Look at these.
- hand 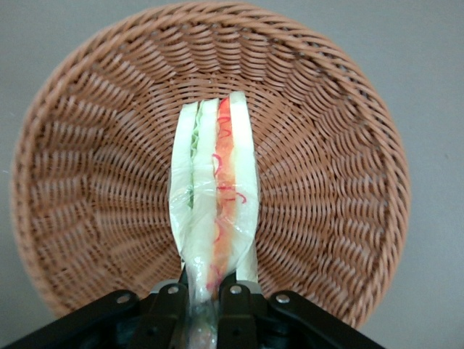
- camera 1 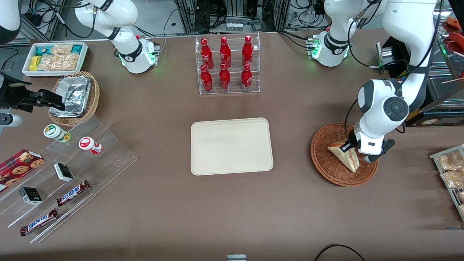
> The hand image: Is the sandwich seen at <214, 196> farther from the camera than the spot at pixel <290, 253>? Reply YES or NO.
NO
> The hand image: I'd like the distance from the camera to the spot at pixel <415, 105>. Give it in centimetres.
24.8 cm
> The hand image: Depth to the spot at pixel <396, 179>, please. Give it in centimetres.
19.8 cm
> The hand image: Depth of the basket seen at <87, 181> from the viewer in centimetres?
24.7 cm
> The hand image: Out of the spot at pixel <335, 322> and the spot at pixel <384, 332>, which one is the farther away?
The spot at pixel <384, 332>
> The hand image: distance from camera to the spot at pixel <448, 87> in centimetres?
24.6 cm
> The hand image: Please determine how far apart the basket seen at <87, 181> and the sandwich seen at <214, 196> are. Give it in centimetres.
15.0 cm
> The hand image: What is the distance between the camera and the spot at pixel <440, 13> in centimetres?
23.7 cm
